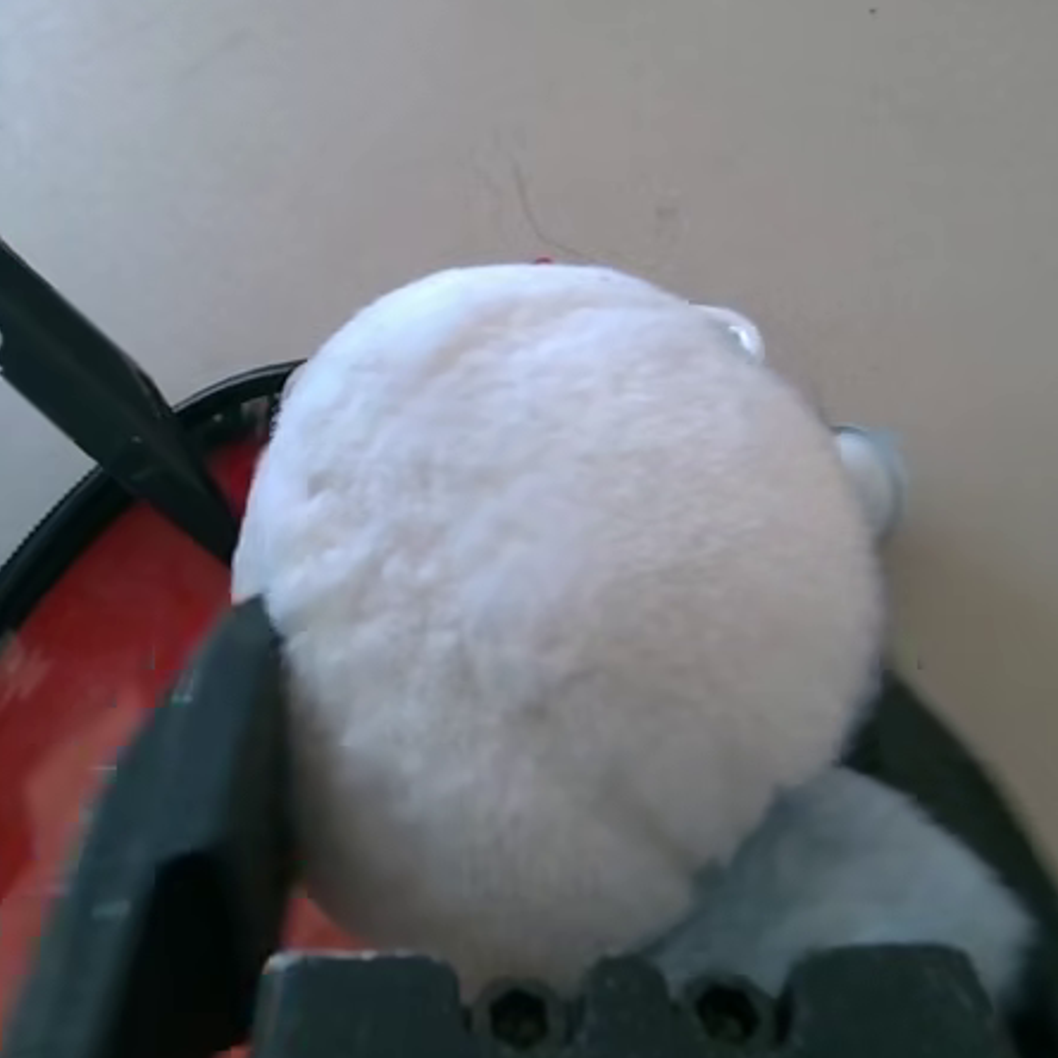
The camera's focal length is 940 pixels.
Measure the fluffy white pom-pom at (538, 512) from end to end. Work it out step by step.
Real span ≈ 7.5 cm
Edges: (477, 269), (646, 937)
Apparent span = sqrt((646 - 477)^2 + (937 - 269)^2) = 689 px
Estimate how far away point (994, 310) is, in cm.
17.6
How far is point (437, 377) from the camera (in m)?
0.106
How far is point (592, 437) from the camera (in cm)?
9.7
